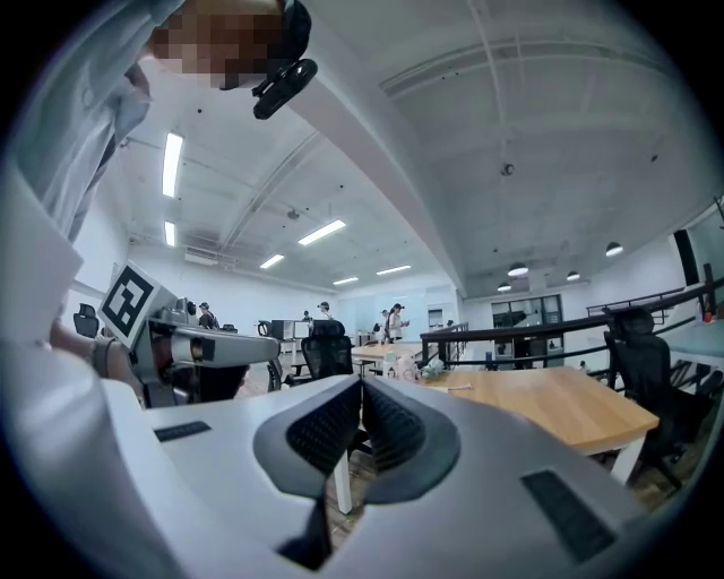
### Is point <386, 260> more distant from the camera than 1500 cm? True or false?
False.

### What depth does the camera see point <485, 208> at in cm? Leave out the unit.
314

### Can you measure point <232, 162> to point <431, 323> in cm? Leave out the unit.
643

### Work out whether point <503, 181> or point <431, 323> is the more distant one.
point <431, 323>

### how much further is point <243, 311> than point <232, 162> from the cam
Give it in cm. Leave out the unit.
291

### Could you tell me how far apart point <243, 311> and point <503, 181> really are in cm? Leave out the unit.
753

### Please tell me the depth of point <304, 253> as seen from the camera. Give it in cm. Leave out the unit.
572

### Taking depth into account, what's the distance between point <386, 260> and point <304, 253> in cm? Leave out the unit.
308

